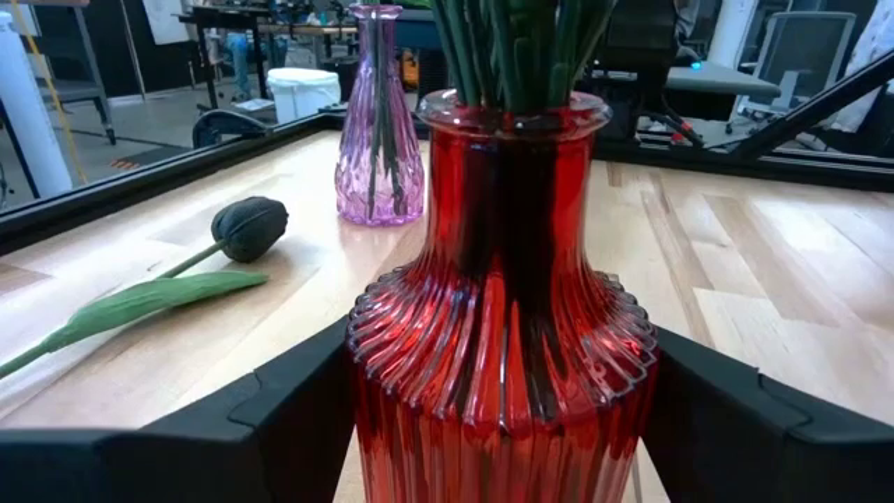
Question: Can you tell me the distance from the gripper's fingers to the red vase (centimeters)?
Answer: 4.1 centimetres

